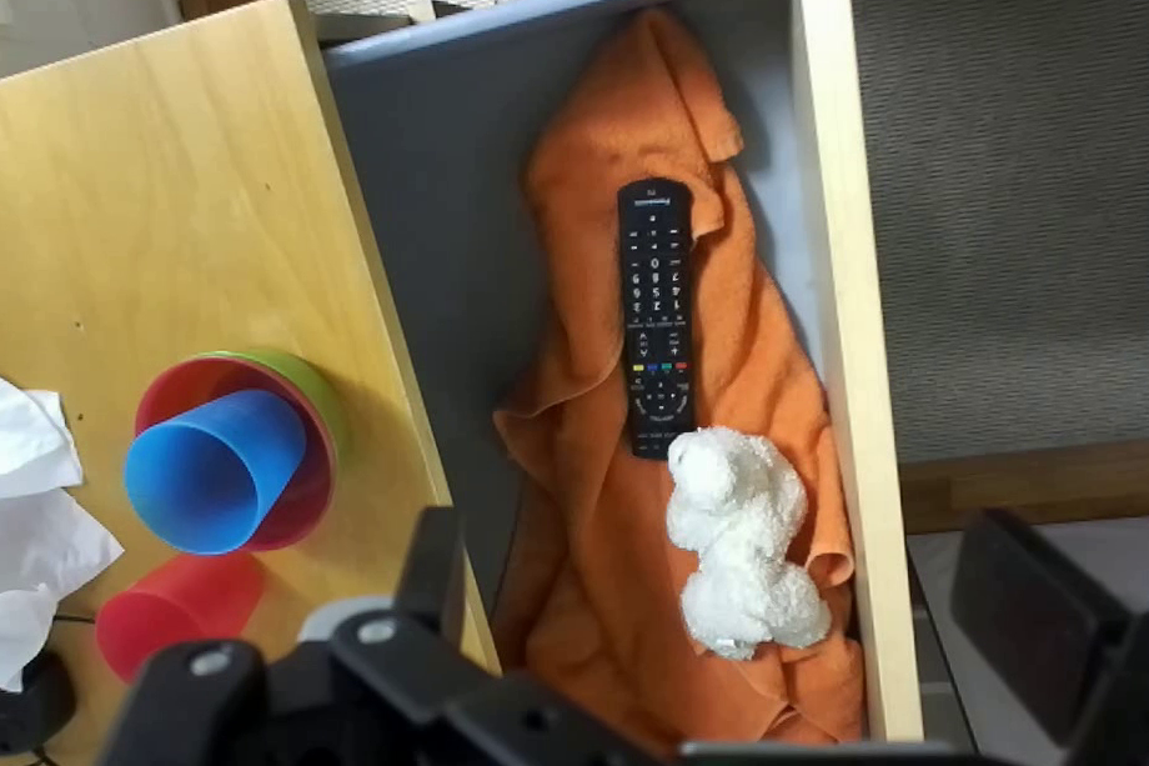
Q: Do you think the blue cup at <212, 499> is narrow enough for the gripper fingers if they open to 16 cm?
A: Yes
Q: Judging by the photo, is the blue cup at <212, 499> more to the left or more to the right than the orange cloth at <596, 574>?
A: Left
Q: On the image's horizontal axis, does the blue cup at <212, 499> fall left or right of the white plush toy at <734, 511>?
A: Left
Q: Is the measured width of the black remote at <652, 201> above 3 cm?
A: Yes
Q: As seen in the frame, should the black remote at <652, 201> be carried up or down to reach the blue cup at <212, 499>?
A: Down
